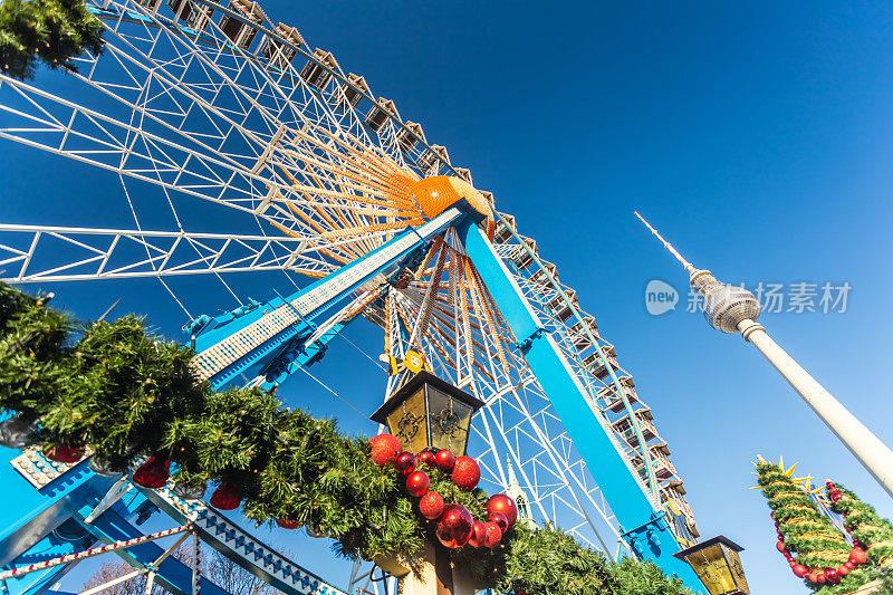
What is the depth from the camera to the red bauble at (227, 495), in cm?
245.9
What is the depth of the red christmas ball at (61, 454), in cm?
210.5
